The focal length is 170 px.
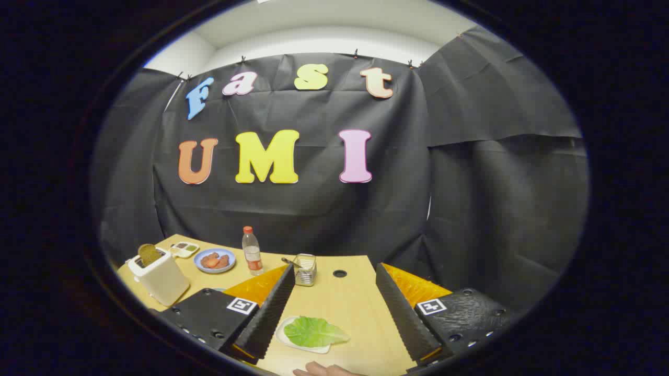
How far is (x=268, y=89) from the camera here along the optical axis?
742mm

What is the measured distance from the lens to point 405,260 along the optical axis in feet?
2.816

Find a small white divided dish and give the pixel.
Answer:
[184, 249]

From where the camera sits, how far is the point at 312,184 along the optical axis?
0.840 metres

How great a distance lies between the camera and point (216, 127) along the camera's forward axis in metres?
0.728

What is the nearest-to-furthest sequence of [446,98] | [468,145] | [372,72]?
[468,145], [446,98], [372,72]

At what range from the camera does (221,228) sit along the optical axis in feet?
2.582

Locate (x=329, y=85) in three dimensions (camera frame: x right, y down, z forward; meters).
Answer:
(-0.061, -0.702, 0.784)

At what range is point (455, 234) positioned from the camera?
592mm

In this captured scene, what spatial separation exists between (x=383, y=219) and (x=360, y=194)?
20.9cm

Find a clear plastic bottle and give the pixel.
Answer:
[252,251]

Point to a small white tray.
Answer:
[283,338]

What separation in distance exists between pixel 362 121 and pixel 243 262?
0.985 metres

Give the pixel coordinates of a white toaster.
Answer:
(159, 281)

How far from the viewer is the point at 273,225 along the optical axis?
835mm

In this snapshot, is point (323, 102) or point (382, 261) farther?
point (382, 261)

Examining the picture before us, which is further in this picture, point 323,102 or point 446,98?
point 323,102

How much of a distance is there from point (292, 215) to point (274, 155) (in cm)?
36.8

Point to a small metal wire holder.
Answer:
(305, 269)

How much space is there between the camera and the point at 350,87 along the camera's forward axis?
79.1 cm

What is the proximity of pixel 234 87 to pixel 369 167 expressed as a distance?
1.038 meters

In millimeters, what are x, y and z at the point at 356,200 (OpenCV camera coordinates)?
(87, 54, 873)

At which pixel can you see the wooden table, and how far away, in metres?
[339, 303], 0.406 metres
